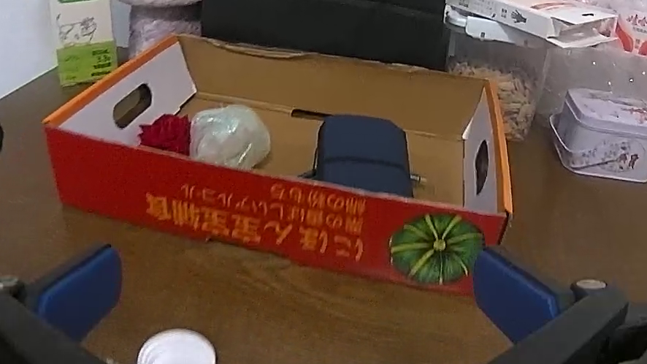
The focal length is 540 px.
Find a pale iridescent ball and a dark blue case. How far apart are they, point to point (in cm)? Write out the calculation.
Pale iridescent ball: at (229, 135), depth: about 41.9 cm
Dark blue case: at (362, 153), depth: about 40.5 cm
Offset in the image plane: about 10.2 cm
Depth offset = 41.9 - 40.5 = 1.4 cm
Distance = sqrt(offset in the image plane^2 + depth offset^2) = sqrt(10.2^2 + 1.4^2) = 10.3 cm
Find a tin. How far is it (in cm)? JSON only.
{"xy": [609, 135], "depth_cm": 46.4}
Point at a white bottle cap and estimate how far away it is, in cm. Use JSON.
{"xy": [176, 362], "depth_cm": 26.2}
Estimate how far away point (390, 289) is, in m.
0.346
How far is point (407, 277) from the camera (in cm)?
34.2
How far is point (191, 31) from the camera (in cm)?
62.2
